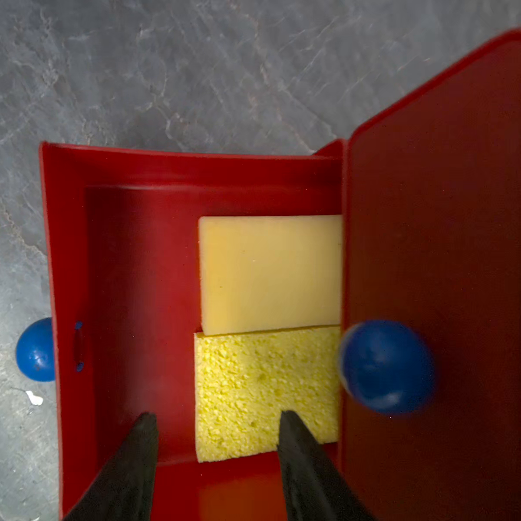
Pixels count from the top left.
- The sponge @ (260,387) is the target. Which way does the open drawer @ (126,270) have to move in the image to reach it, right or left?
= right
- When the open drawer @ (126,270) is moved to the sponge @ (260,387), is the motion up or down in the image?
= down
- Is 16 cm of forward travel enough to carry the fingertips beyond the point where they line up with the sponge @ (260,387)? Write 1 for yes and 0 for no.
= 1
